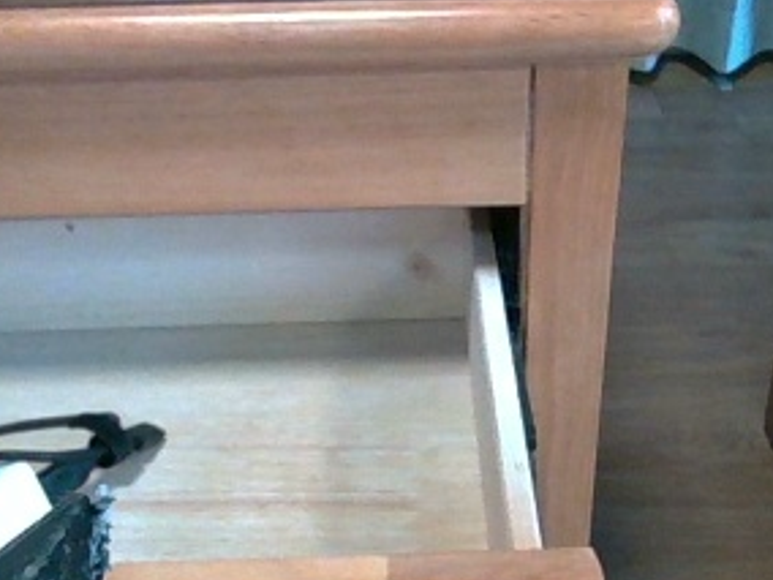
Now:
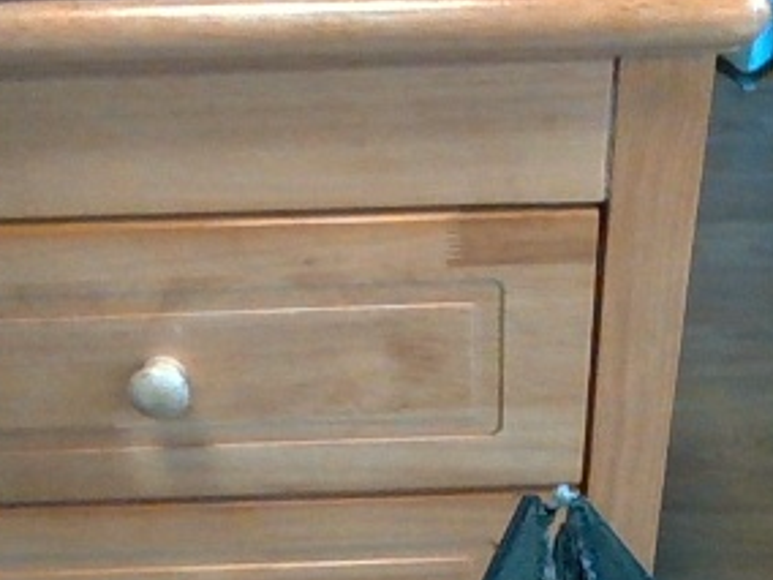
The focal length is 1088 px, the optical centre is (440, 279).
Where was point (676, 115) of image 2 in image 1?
[592, 122]
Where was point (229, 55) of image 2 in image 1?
[158, 63]
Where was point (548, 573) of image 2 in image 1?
on the gripper
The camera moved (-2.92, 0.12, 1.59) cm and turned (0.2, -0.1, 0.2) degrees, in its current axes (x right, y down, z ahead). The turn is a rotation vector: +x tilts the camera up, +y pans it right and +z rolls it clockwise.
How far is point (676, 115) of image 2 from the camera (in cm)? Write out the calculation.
Match in image 1: (592, 122)
Lens distortion: small
Without the rotation = (592, 122) rotated by (-0.2, 0.1, -0.2) degrees = (593, 125)
Parallax in x = 593 - 676 = -83 px
Pixels from centre = 593 - 440 = 153 px
Depth = (focal length * move right - pixels from centre * move ahead) / parallax = (1088 * (-2.92) - 153 * 1.59) / (-83) = (-3176.96 - 243.27) / (-83) = -3420.23 / (-83) = 41.2 cm
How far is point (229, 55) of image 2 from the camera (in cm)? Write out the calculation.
Match in image 1: (158, 63)
Lens distortion: small
Without the rotation = (158, 63) rotated by (-0.2, 0.1, -0.2) degrees = (159, 68)
Parallax in x = 159 - 229 = -70 px
Pixels from centre = 159 - 440 = -281 px
Depth = (focal length * move right - pixels from centre * move ahead) / parallax = (1088 * (-2.92) - (-281) * 1.59) / (-70) = (-3176.96 - (-446.79)) / (-70) = -2730.17 / (-70) = 39.0 cm
